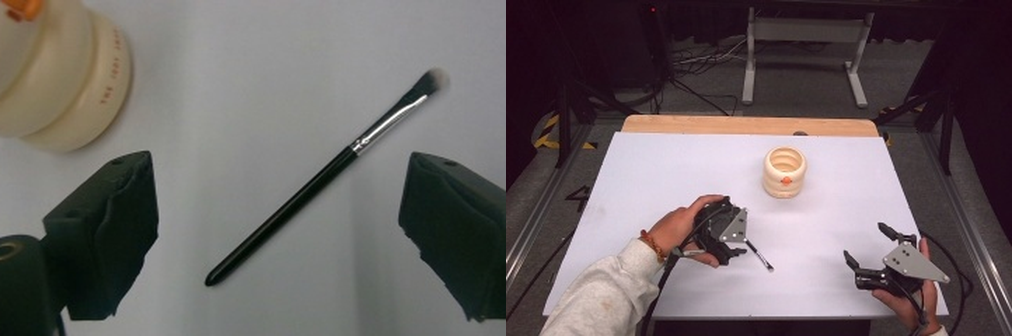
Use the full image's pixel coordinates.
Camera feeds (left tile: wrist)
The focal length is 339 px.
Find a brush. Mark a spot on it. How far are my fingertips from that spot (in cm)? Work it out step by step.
Where the fingertips would meet: pixel (286, 193), depth ≈ 11.2 cm
Brush: pixel (324, 175), depth ≈ 16.8 cm
Ahead = object depth - fingertip depth = 16.8 - 11.2 = 5.6 cm
Right of the fingertips ≈ 2.4 cm
Down from the fingertips ≈ -0.8 cm
Straight-line distance = sqrt(ahead^2 + right^2 + down^2) = sqrt(5.6^2 + 2.4^2 + (-0.8)^2) = 6.1 cm
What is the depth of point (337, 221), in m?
0.166
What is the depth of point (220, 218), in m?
0.190
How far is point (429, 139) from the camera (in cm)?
15.6
